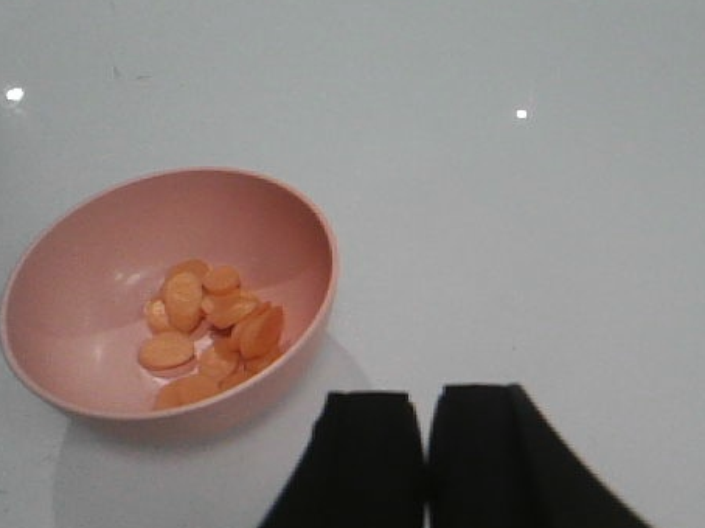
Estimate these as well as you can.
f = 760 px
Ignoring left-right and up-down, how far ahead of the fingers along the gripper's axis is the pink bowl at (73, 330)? 19.6cm
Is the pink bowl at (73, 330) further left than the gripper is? yes
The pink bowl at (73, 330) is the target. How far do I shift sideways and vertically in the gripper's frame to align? 14.8cm to the left, 8.3cm down
